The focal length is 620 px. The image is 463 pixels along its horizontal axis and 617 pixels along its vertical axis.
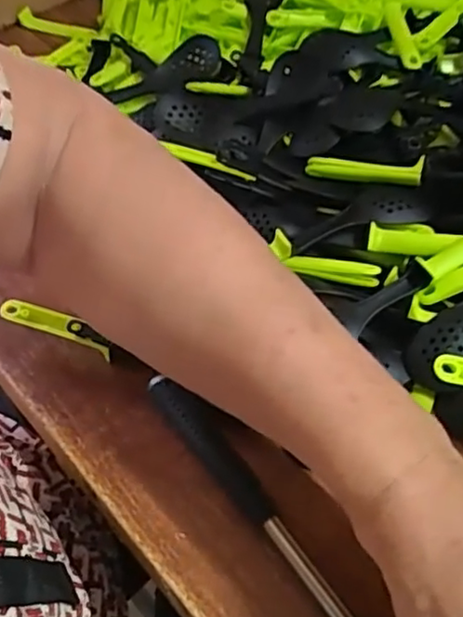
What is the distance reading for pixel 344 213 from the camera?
416 millimetres

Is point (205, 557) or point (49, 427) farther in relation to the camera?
point (49, 427)

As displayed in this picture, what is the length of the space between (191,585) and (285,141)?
322mm

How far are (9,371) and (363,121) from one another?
28.2 centimetres

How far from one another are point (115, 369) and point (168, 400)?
49 millimetres

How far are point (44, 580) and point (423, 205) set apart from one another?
1.056 ft

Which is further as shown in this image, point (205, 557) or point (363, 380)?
point (205, 557)

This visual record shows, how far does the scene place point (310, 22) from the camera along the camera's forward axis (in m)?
0.53

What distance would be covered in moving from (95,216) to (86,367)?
0.13 meters

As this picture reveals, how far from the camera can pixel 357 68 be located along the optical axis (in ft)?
1.64

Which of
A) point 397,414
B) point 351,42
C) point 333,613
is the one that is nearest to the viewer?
point 397,414

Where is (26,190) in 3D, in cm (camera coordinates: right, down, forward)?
(-9.0, -4.9, 28.2)

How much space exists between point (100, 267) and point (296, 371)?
0.10 m

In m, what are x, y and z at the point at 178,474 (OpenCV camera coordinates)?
(-0.029, 0.091, 0.324)

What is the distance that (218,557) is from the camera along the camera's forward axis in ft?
0.97

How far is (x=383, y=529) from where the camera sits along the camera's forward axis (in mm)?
214

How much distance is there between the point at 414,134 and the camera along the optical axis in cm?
47.0

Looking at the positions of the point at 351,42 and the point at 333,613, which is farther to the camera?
the point at 351,42

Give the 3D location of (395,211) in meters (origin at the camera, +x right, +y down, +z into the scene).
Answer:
(0.105, -0.058, 0.412)

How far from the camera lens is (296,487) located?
0.32m

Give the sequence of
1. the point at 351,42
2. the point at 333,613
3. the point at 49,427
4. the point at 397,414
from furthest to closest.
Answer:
the point at 351,42 → the point at 49,427 → the point at 333,613 → the point at 397,414

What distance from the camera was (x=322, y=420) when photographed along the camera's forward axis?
9.06 inches

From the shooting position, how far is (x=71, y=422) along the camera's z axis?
1.140 ft
